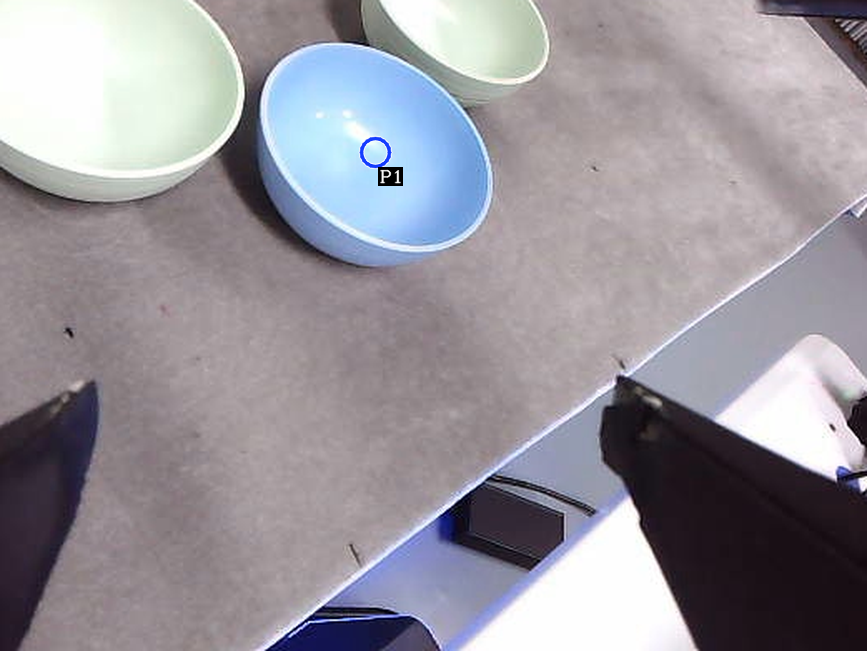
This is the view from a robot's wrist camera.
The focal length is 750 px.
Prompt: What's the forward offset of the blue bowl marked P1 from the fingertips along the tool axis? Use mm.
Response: 341mm

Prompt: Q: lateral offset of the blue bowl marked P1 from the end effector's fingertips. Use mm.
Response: 12mm right

